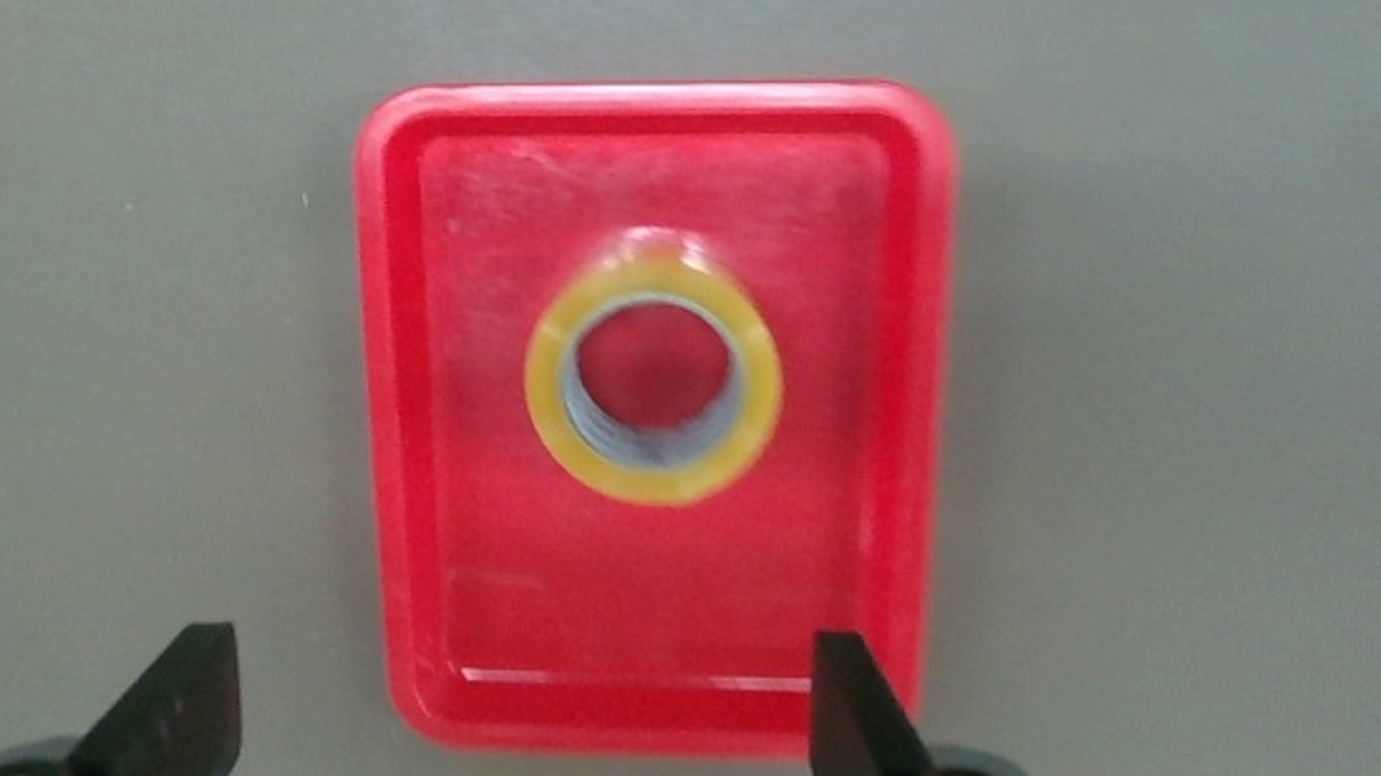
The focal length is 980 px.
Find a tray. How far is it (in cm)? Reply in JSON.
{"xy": [517, 245], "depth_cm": 47.1}
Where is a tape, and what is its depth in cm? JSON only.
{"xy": [656, 479], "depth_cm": 43.5}
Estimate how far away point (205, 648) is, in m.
0.14
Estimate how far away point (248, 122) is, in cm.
46.9
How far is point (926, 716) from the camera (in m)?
0.51
